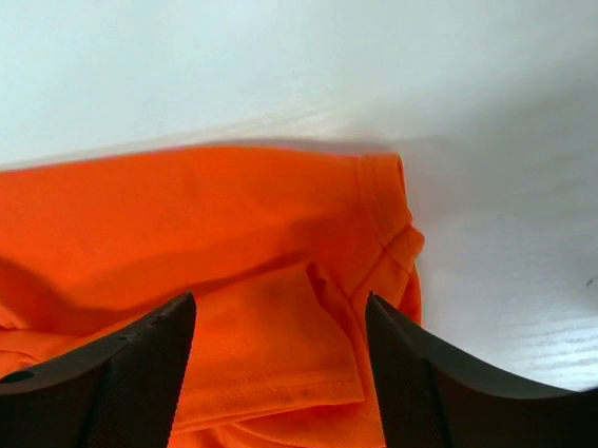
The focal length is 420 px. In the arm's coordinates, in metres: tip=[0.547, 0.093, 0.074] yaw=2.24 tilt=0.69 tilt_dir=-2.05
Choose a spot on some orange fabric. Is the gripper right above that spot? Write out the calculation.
Orange fabric: pixel (280, 239)
Where the gripper would land: (303, 280)
Offset right in the image ≈ -0.014 m
Offset up in the image ≈ 0.014 m
Image right, in the arm's axes = (cos(yaw), sin(yaw)) = (cos(2.24), sin(2.24)) = (-0.620, 0.784)
Image up, in the arm's axes = (-sin(yaw), cos(yaw)) = (-0.784, -0.620)
Move = offset right × image right + offset up × image up = -0.014 × (-0.620, 0.784) + 0.014 × (-0.784, -0.620) = (-0.002, -0.020) m
Goal = tip + move = (0.547, 0.093) + (-0.002, -0.020) = (0.545, 0.073) m
Distance to move = √((-0.002)² + (-0.020)²) = 0.02010 m
Lined up (within 0.02 m)? 0.02010 ≥ 0.02, so no
